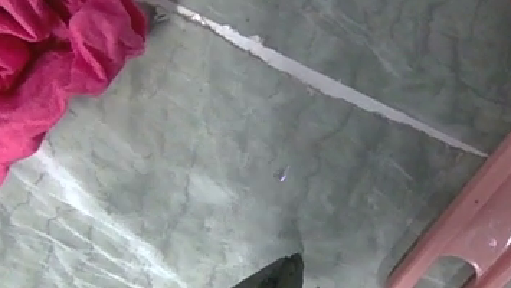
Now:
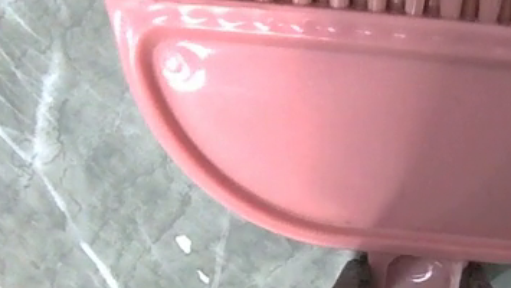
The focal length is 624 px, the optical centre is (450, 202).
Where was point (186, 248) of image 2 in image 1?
out of view
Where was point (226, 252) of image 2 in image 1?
out of view
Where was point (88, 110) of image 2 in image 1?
out of view
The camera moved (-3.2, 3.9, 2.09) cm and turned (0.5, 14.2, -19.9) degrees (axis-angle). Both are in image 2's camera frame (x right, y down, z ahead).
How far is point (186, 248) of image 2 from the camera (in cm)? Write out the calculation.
Same point in image 1: out of view, so can't triangulate
Depth ≈ 14.9 cm
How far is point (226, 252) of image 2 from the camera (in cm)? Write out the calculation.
Same point in image 1: out of view, so can't triangulate
Depth ≈ 15.0 cm
